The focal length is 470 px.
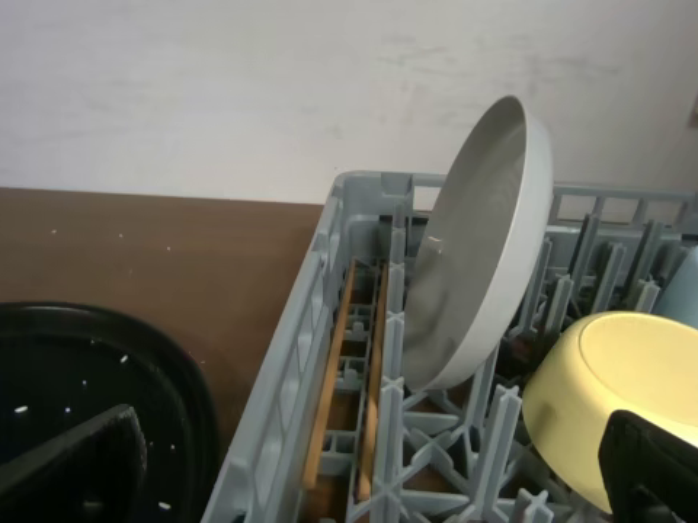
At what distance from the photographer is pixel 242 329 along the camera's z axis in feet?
1.347

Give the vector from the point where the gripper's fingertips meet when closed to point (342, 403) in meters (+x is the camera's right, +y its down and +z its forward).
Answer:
(-0.007, 0.062, 0.227)

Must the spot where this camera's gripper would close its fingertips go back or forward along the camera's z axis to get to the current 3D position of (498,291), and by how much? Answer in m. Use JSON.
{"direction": "forward", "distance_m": 0.116}

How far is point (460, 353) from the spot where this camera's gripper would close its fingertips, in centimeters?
14.1

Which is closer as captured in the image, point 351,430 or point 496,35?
point 351,430

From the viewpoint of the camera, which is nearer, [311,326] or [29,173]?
[311,326]

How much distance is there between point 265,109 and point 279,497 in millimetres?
484

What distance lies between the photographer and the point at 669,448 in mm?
74

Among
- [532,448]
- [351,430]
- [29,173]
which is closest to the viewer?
[532,448]

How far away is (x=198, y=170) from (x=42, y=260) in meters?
0.218

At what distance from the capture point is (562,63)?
539 mm

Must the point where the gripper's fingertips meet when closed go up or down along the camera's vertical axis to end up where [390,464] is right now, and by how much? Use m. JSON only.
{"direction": "down", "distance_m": 0.069}

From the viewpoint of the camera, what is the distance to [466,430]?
0.949 ft

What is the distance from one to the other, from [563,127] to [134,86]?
1.761ft

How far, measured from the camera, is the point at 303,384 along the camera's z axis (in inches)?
10.40

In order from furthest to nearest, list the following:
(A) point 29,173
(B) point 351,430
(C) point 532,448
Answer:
(A) point 29,173 → (B) point 351,430 → (C) point 532,448

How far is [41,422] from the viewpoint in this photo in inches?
12.28

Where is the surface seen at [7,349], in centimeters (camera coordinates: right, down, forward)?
(-26.6, 6.9, 37.4)

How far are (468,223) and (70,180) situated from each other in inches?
23.03

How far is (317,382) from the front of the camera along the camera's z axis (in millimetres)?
302

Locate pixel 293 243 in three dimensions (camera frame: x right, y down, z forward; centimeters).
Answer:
(-6.4, -2.1, 54.9)

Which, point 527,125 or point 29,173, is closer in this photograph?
point 527,125

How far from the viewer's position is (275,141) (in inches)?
24.01

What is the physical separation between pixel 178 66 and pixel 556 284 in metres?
0.504

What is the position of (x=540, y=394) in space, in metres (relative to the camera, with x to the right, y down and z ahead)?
(0.100, 0.070, 0.243)

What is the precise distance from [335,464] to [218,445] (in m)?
0.073

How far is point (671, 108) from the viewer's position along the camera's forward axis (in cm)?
55.6
